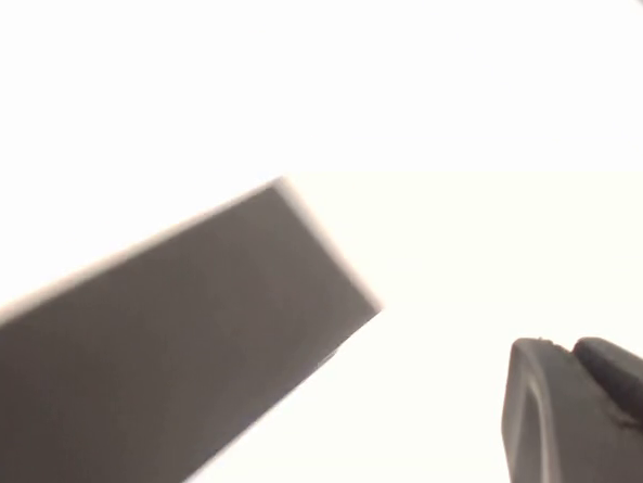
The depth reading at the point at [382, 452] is 26 centimeters.
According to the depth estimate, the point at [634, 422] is 8 centimeters from the camera.
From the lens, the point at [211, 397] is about 24 centimeters away.
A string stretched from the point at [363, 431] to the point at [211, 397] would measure 6 centimeters.
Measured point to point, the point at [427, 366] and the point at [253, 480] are 10 centimeters apart.
